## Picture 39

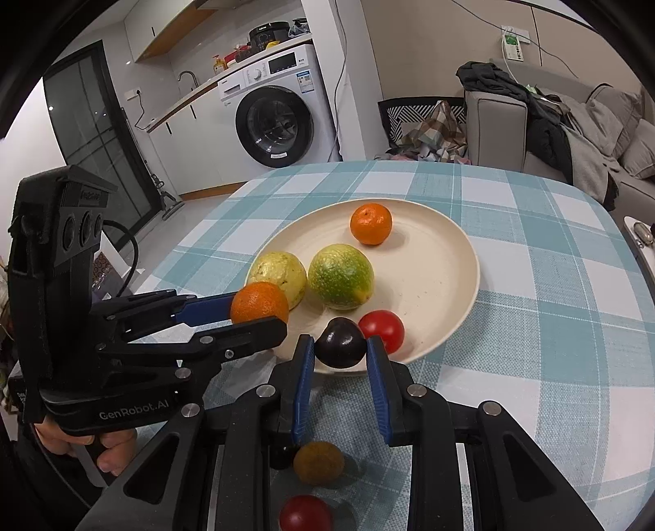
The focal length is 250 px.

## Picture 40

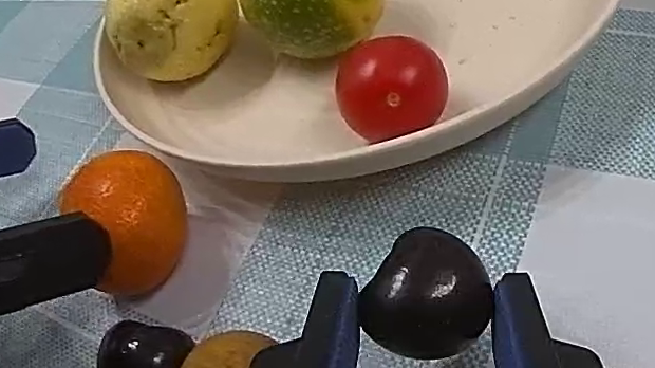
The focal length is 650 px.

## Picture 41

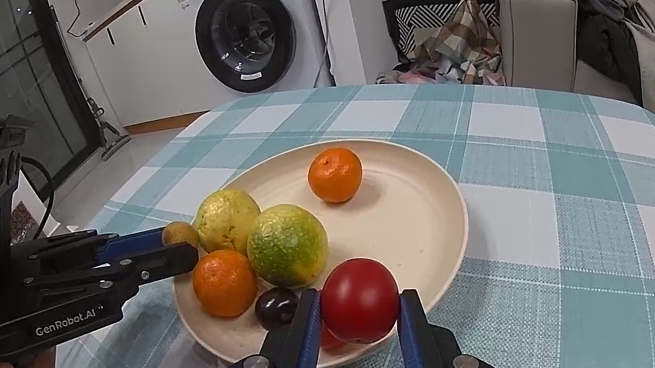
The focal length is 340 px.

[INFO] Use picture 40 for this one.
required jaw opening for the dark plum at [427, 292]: 23 mm
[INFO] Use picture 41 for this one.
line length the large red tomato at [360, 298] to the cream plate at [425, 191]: 142 mm
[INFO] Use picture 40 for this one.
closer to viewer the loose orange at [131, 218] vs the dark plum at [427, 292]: The dark plum
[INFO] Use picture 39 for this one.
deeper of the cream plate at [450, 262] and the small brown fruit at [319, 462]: The cream plate
